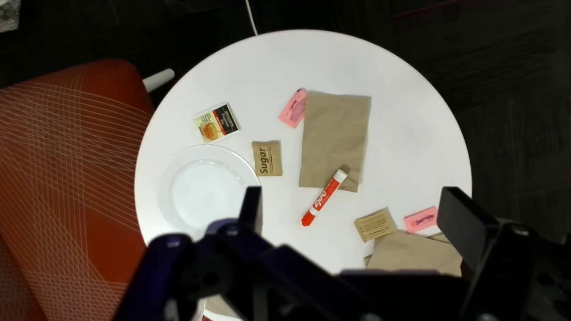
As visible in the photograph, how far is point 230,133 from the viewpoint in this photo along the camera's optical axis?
0.55 meters

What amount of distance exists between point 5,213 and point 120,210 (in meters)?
0.31

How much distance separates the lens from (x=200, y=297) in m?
0.12

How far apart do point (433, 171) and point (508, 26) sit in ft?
3.18

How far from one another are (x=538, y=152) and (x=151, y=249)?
62.64 inches

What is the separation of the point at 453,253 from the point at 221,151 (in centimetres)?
46.0

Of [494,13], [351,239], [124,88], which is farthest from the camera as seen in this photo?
[494,13]

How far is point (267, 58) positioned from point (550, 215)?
57.97 inches

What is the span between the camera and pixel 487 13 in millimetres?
1180

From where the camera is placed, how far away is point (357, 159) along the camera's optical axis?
565mm

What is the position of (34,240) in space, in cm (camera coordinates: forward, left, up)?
(88.3, 68.5, -21.2)

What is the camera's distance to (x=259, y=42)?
51.7 cm

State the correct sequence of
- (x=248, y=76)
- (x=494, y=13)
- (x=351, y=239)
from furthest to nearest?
(x=494, y=13) → (x=351, y=239) → (x=248, y=76)

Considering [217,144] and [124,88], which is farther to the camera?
[124,88]

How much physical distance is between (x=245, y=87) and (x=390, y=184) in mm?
302

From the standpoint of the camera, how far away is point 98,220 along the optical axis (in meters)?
0.86

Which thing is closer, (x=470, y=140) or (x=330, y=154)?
(x=330, y=154)

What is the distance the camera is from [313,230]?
604 millimetres

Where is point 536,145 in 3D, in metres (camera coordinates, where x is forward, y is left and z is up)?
(1.299, -0.981, 0.066)

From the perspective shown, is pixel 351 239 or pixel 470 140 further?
pixel 470 140

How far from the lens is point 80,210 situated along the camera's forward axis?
0.86 meters

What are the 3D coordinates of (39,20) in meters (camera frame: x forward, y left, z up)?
(1.200, 0.912, 0.517)

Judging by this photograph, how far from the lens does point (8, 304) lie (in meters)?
0.88
